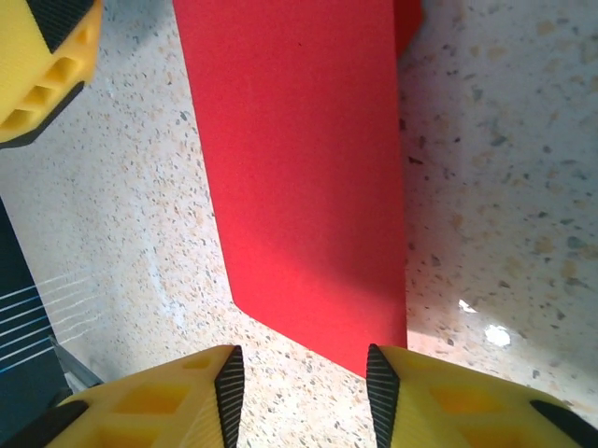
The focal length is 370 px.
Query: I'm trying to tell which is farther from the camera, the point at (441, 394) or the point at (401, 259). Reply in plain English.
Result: Looking at the point at (441, 394) and the point at (401, 259), the one further back is the point at (401, 259).
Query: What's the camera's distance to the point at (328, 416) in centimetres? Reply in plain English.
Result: The point at (328, 416) has a depth from the camera of 15.9 centimetres.
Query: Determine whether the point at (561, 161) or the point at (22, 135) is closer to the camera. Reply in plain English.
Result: Weighing the point at (561, 161) against the point at (22, 135) for camera distance, the nearer is the point at (561, 161).
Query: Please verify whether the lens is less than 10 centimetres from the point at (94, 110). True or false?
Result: false
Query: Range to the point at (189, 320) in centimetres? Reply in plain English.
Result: The estimated depth of the point at (189, 320) from the camera is 22.4 centimetres.
